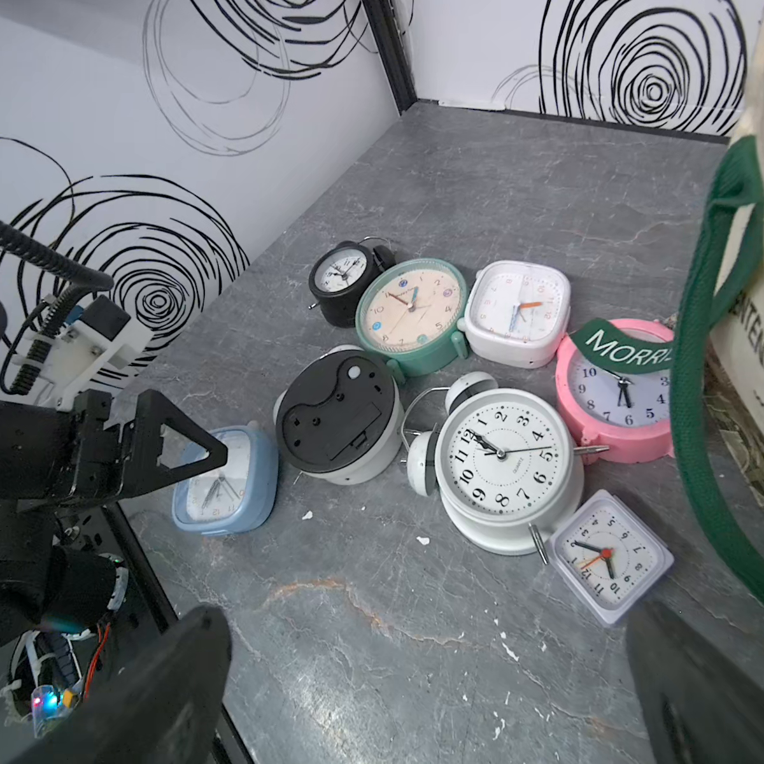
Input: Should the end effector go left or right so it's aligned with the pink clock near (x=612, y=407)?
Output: Right
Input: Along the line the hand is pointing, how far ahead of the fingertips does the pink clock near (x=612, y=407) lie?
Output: About 23.1 cm
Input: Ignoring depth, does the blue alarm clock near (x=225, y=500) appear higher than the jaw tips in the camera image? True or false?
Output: True
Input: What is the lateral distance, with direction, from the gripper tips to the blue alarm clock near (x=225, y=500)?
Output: 18.7 cm to the left
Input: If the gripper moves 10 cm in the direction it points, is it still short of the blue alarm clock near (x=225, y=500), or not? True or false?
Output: True
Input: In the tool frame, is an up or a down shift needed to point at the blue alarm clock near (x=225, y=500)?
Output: Down
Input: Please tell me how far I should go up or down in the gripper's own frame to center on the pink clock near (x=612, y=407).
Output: 8.0 cm down
